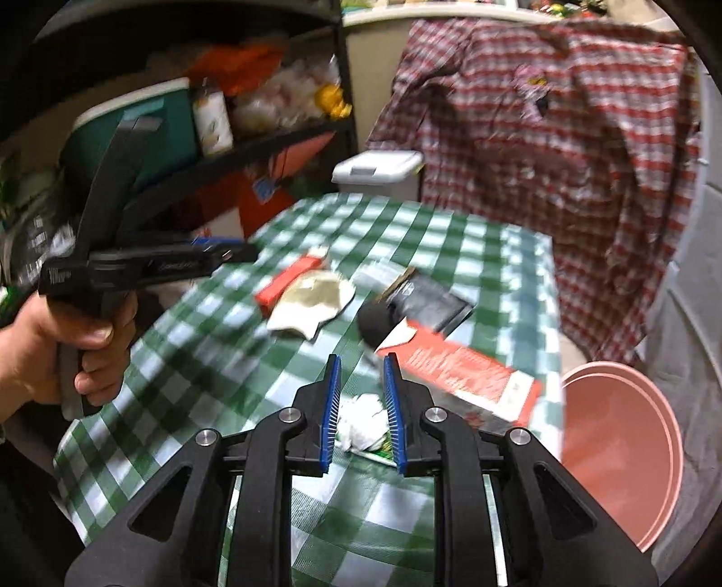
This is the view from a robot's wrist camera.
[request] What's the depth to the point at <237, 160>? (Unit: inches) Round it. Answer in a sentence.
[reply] Relative to the camera, the point at <237, 160> sits at a depth of 17 inches.
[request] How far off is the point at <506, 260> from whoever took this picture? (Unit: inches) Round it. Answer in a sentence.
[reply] The distance from the camera to the point at <506, 260> is 13 inches.
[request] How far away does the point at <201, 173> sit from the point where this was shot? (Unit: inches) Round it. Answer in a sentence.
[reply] The camera sees the point at <201, 173> at a depth of 15 inches.
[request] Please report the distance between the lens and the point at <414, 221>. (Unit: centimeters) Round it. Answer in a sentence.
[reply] Looking through the camera, the point at <414, 221> is about 44 centimeters away.
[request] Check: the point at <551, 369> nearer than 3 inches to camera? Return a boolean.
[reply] false
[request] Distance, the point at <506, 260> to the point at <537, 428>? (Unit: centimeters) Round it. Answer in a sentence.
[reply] The Euclidean distance from the point at <506, 260> to the point at <537, 428> measures 24 centimeters.
